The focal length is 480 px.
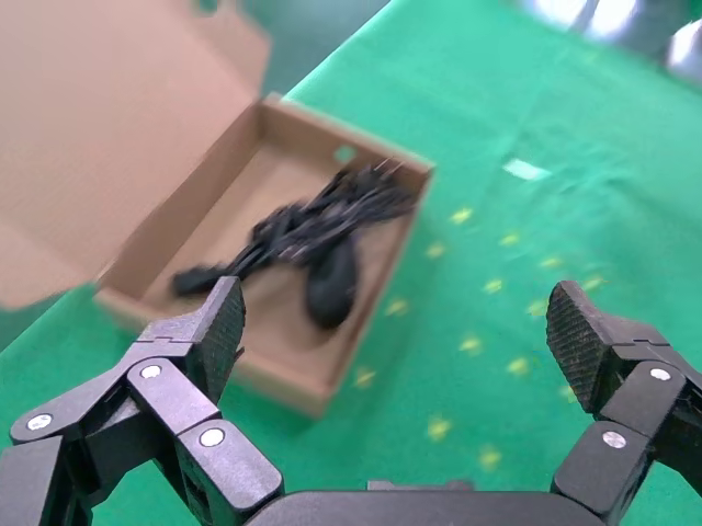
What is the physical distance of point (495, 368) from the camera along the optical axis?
38.5 cm

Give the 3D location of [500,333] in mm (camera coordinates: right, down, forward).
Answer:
(128, 61, 403)

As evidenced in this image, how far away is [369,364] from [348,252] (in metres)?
0.09

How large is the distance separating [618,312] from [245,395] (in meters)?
0.34

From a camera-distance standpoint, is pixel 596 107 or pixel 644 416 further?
pixel 596 107

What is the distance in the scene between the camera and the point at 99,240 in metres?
0.33

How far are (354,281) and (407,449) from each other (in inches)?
5.25

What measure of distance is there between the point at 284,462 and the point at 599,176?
0.45 meters

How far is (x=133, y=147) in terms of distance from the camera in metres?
0.35

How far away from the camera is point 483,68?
60.8cm

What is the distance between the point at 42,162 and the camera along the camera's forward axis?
30.4cm

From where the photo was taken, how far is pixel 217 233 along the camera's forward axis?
0.42 metres

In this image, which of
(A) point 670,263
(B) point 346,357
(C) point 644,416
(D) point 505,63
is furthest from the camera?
(D) point 505,63

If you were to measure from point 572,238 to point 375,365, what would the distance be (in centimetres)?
24.7

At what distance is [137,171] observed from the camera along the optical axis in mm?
350

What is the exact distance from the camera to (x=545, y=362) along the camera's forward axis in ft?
1.29

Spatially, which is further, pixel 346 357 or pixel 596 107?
pixel 596 107

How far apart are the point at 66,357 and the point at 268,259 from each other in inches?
6.44

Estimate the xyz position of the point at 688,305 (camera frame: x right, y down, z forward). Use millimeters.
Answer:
(325, 41, 444)

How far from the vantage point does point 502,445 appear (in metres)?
0.35

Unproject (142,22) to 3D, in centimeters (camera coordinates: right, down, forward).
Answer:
(-15.7, -18.1, 36.4)

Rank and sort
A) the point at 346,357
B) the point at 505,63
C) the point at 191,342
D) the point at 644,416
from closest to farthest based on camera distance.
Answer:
the point at 644,416 → the point at 191,342 → the point at 346,357 → the point at 505,63

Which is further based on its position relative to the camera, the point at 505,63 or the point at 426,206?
the point at 505,63
